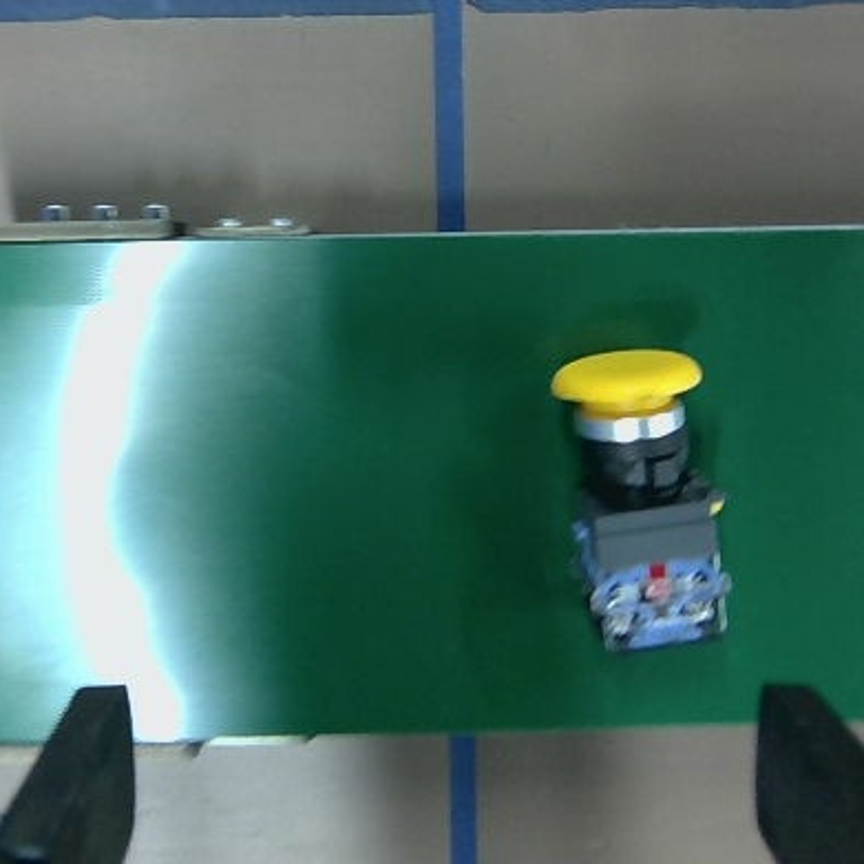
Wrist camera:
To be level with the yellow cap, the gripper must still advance 129 mm.
